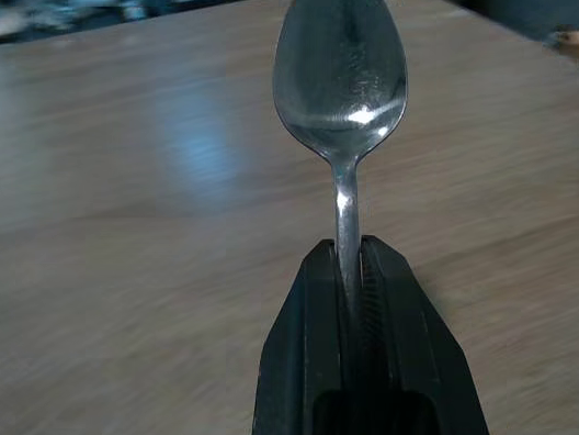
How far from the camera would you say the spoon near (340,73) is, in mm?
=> 124 mm.
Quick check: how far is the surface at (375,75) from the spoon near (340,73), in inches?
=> 0.4 in.
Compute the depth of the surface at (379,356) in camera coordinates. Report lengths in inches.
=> 2.9 in.
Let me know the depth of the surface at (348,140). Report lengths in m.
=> 0.122 m.
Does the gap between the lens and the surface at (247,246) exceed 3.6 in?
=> Yes.
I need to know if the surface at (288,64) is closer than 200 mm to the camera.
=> Yes.
